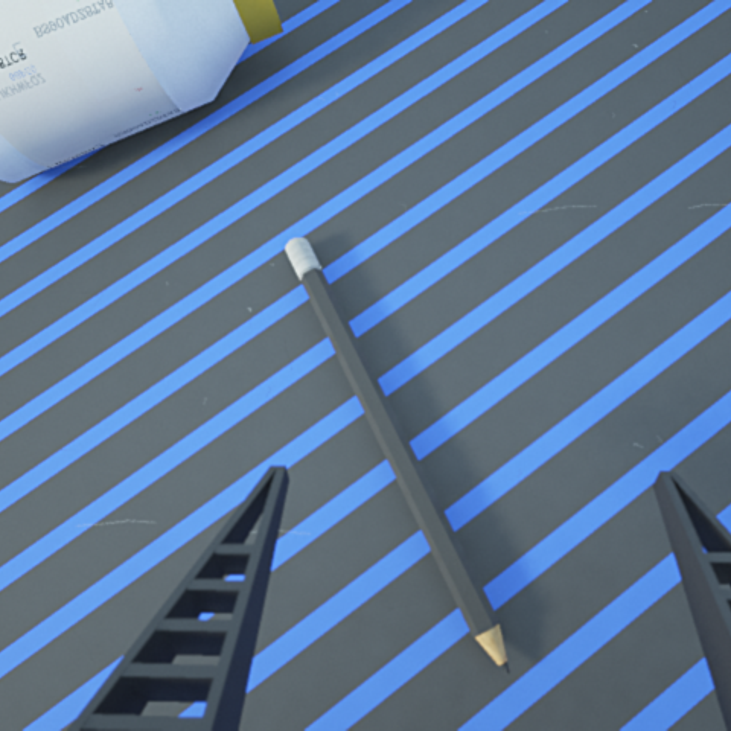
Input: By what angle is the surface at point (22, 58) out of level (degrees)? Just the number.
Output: 43
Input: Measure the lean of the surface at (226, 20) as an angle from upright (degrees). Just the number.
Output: 13
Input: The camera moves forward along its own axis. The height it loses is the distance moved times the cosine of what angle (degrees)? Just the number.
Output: 23
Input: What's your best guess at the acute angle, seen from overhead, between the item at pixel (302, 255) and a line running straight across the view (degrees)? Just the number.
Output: 65
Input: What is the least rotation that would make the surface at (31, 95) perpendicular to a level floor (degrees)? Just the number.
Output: 27
